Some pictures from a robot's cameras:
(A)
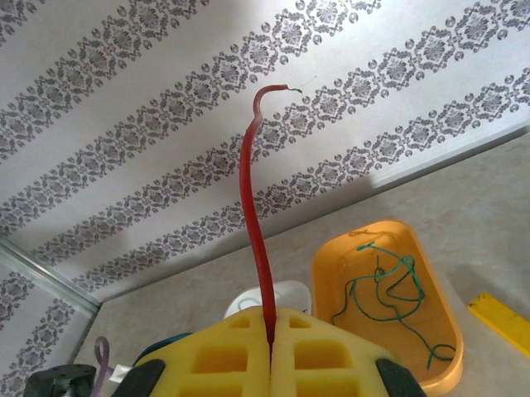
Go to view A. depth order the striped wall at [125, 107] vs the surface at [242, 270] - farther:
surface at [242, 270]
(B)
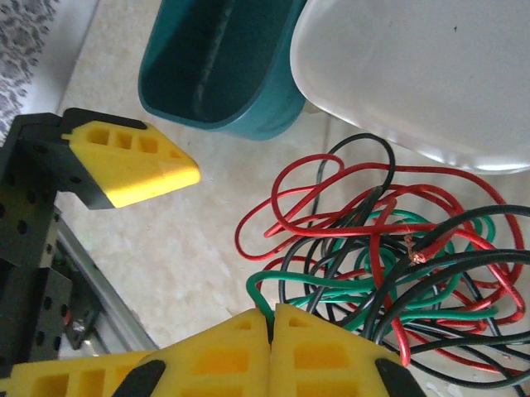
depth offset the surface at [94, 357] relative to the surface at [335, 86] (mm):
-84
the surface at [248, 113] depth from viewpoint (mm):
217
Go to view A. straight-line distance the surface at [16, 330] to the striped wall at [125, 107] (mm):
643
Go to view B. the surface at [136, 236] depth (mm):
375
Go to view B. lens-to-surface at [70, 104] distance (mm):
555
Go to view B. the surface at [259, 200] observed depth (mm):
280
